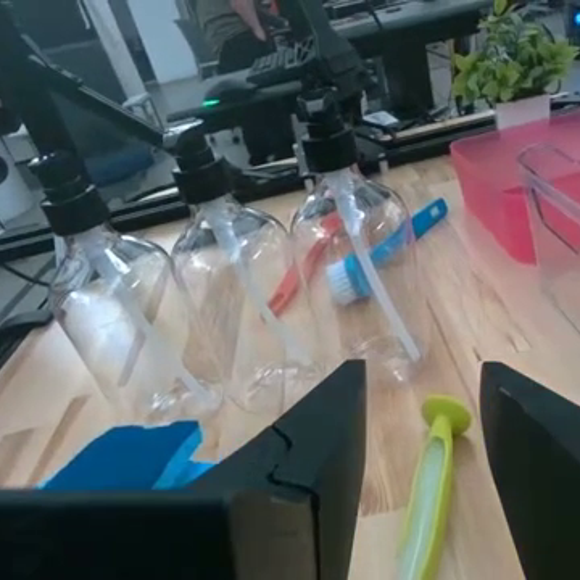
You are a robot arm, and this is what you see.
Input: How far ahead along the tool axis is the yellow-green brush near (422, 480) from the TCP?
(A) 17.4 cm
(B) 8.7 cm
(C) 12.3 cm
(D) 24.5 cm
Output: C
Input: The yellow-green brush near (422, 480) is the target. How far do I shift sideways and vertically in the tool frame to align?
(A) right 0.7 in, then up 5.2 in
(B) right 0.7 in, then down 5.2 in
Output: B
